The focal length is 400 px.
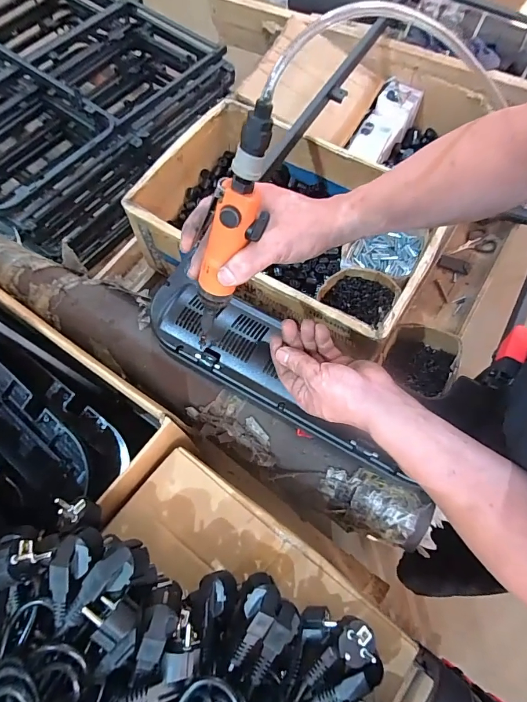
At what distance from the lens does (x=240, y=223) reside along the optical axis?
36.9 cm

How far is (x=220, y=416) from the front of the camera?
54.9cm

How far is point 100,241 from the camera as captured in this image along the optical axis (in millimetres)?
1502

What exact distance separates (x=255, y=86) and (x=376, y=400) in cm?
79.8

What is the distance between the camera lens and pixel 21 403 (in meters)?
0.498

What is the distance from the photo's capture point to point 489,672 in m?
1.043

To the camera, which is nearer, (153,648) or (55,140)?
(153,648)

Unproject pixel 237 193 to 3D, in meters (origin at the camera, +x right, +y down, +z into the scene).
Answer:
(-0.022, -0.136, 0.352)

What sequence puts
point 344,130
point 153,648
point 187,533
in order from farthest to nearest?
point 344,130 > point 187,533 > point 153,648

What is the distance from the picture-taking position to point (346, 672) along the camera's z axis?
1.085ft

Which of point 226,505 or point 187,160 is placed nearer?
point 226,505

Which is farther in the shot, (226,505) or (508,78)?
(508,78)

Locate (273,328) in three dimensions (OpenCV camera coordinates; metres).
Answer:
(0.015, -0.028, 0.544)

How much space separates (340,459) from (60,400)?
37.9 cm

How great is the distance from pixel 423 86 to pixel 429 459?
89.4 centimetres

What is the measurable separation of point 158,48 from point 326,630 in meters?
2.054

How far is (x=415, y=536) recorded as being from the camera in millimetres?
493

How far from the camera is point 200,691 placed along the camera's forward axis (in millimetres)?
318

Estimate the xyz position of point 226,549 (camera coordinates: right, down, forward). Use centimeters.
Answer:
(-4.0, 22.3, 43.1)

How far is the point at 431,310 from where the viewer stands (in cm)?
86.9

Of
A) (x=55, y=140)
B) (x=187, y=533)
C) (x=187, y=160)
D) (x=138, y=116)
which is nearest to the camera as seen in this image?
(x=187, y=533)

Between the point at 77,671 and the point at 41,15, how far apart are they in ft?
8.008

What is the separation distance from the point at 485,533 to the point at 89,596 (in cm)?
34.0
